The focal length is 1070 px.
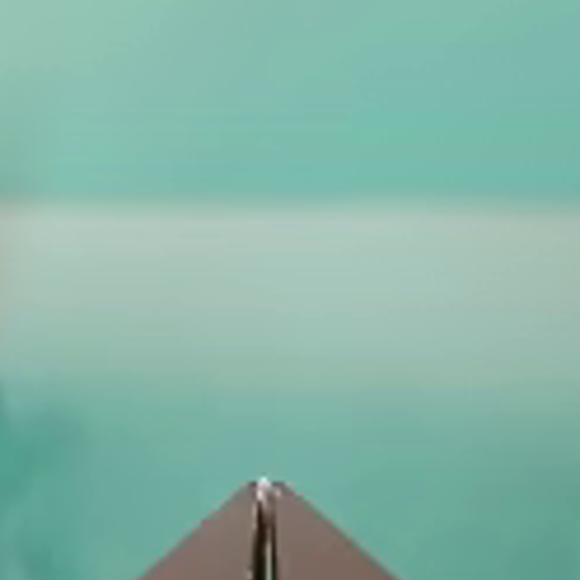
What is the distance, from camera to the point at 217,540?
14.0 centimetres

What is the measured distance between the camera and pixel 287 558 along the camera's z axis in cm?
13.5

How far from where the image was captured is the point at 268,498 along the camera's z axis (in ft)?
0.522

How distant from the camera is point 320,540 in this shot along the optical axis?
0.462 ft
